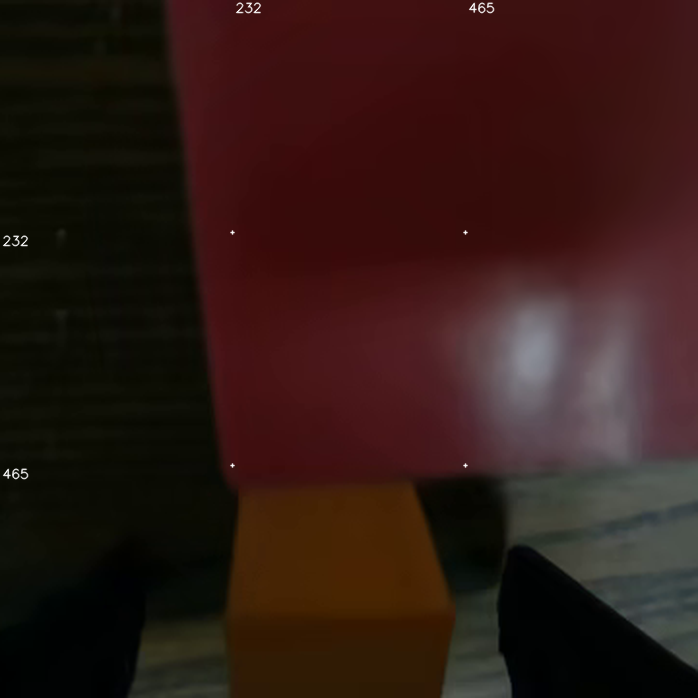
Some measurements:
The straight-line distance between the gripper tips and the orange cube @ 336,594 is 1.1 in.
